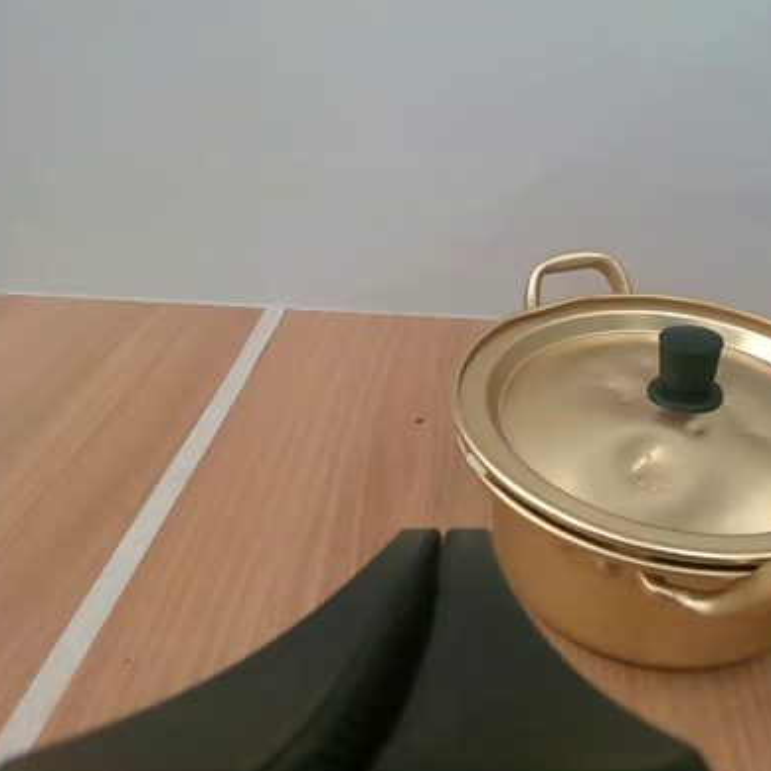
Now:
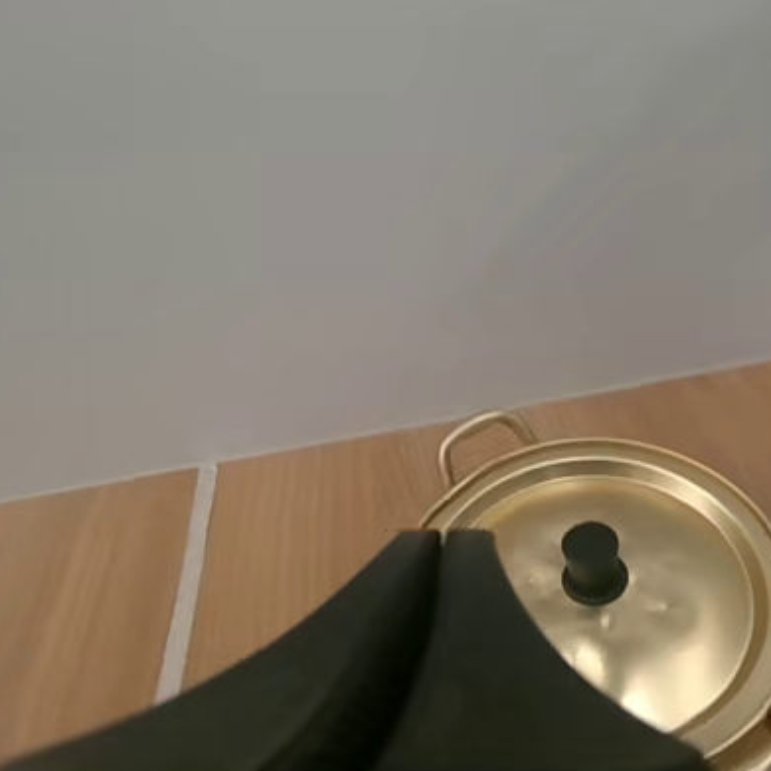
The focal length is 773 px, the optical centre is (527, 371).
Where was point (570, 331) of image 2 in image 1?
[674, 248]
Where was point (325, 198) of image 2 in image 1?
[469, 30]
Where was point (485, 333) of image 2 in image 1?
[588, 227]
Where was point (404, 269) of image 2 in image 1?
[525, 132]
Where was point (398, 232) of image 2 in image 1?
[530, 87]
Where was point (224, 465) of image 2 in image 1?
[291, 312]
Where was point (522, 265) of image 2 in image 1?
[644, 158]
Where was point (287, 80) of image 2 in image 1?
out of view
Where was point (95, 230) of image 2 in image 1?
[242, 11]
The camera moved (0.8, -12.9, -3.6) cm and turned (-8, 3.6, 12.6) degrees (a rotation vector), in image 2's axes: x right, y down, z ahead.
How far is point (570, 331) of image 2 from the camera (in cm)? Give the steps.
In image 1: (674, 248)
Lens distortion: small
Corrected for the turn = (674, 248) rotated by (8, -3.6, -12.6) degrees = (586, 112)
Shift in y = 112 - 331 = -219 px
Pixels from centre = 112 - 371 = -259 px
Depth = (focal length * move down - pixels from centre * move ahead) / shift = (773 * (-12.9) - (-259) * (-3.6)) / (-219) = (-9971.7 - 932.4) / (-219) = -10904.1 / (-219) = 49.8 cm
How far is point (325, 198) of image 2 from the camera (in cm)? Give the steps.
In image 1: (469, 30)
Lens distortion: small
Corrected for the turn = (469, 30) rotated by (8, -3.6, -12.6) degrees = (322, -83)
Shift in y = -83 - 198 = -281 px
Pixels from centre = -83 - 371 = -454 px
Depth = (focal length * move down - pixels from centre * move ahead) / shift = (773 * (-12.9) - (-454) * (-3.6)) / (-281) = (-9971.7 - 1634.4) / (-281) = -11606.1 / (-281) = 41.3 cm
